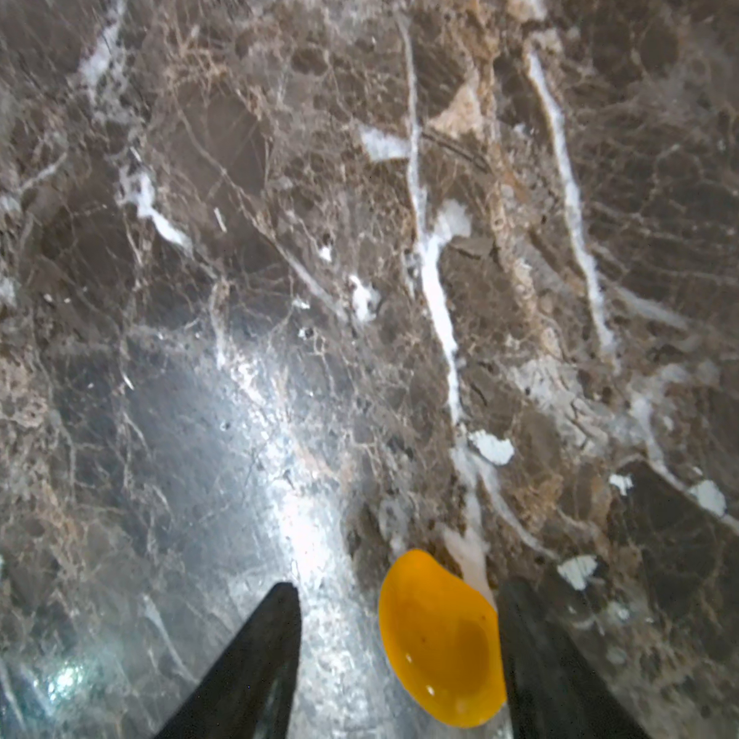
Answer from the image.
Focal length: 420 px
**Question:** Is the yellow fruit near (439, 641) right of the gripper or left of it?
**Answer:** right

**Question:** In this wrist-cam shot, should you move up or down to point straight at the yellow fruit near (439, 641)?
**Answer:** down

